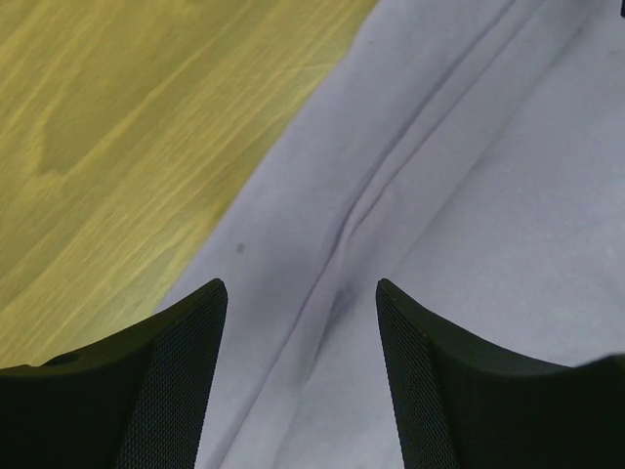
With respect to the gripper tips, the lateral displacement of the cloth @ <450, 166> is 77 mm right.
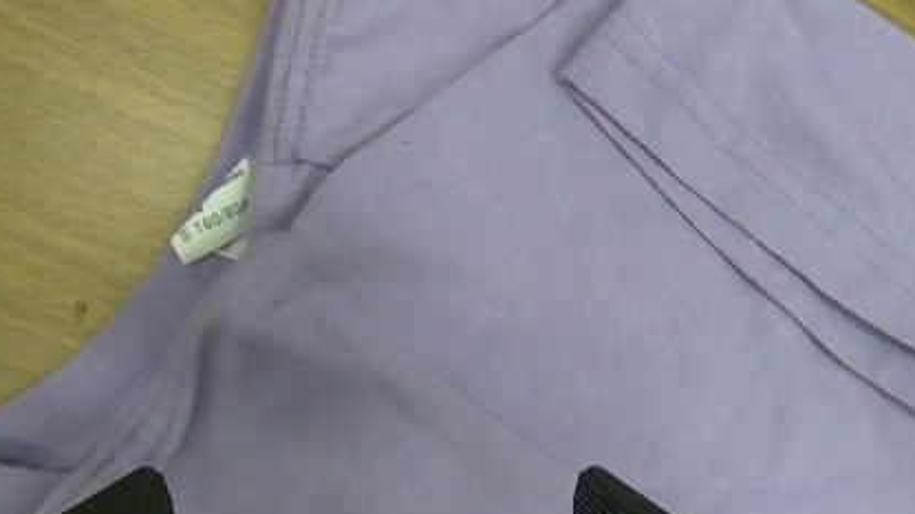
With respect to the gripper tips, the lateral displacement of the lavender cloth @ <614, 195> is 60 mm right.
